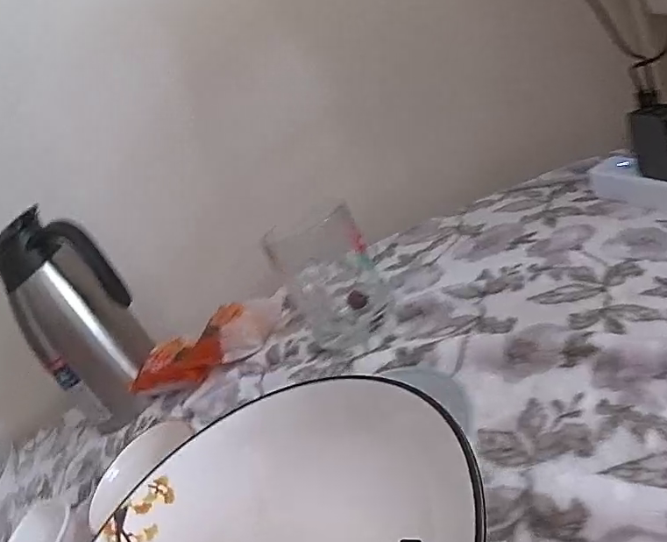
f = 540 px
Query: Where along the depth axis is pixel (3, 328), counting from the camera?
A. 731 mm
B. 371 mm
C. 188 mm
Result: A. 731 mm
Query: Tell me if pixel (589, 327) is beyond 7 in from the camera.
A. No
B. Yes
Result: B. Yes
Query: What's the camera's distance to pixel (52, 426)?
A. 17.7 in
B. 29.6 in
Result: B. 29.6 in
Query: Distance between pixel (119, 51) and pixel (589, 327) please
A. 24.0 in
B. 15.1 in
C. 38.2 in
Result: A. 24.0 in
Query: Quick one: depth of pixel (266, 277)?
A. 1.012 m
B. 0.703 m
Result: B. 0.703 m
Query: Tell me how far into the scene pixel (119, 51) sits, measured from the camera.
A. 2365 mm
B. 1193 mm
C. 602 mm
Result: C. 602 mm
